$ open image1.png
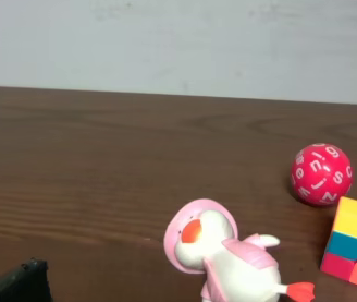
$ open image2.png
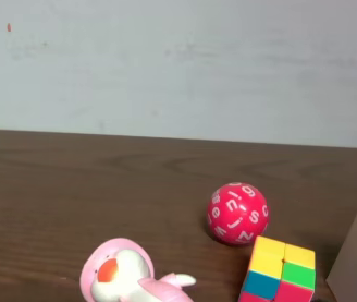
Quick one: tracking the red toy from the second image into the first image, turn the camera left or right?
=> right
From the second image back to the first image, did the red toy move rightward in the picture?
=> yes
